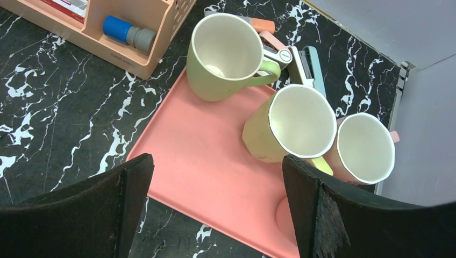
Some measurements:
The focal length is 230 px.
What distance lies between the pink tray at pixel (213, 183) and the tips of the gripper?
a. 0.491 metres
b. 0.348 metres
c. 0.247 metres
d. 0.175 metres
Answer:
d
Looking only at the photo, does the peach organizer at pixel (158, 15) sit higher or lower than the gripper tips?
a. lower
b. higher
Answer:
b
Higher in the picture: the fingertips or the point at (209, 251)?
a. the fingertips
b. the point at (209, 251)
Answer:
a
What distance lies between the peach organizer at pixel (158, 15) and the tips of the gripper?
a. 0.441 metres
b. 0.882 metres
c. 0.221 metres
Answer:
c
